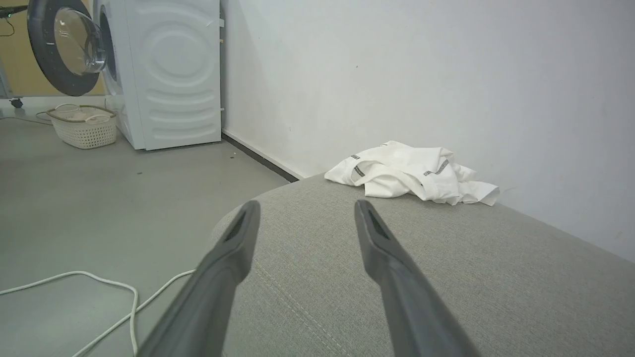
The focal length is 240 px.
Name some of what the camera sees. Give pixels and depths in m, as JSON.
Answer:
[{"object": "white washing machine", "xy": [163, 74], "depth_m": 1.213}, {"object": "pale basket", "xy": [84, 126], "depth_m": 1.226}, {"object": "garment", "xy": [411, 173], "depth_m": 0.425}]

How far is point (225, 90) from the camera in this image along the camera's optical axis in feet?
5.032

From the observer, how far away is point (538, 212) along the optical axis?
573mm

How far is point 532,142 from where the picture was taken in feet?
1.816

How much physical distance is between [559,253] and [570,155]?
31.2 centimetres

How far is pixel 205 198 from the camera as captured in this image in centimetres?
103.5

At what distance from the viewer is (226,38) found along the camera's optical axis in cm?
138.0

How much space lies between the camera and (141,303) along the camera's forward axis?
57.6cm

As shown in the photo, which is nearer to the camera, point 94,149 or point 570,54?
point 570,54

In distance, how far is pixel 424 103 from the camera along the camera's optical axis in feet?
2.320

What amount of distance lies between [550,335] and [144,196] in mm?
1211

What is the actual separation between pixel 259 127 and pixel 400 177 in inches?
42.28

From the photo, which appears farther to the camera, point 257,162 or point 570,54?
point 257,162

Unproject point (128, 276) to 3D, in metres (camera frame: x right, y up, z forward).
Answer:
(-0.506, -0.281, 0.639)

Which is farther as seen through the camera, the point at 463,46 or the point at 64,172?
the point at 64,172

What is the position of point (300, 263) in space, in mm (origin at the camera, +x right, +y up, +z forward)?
(-19, -113, 302)

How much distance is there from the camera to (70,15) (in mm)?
1030

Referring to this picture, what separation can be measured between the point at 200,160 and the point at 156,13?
731 mm
